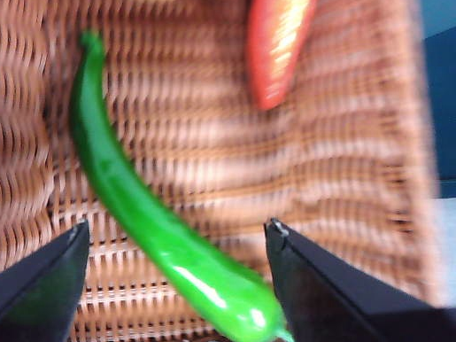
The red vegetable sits 12.5 centimeters from the gripper's fingertips.
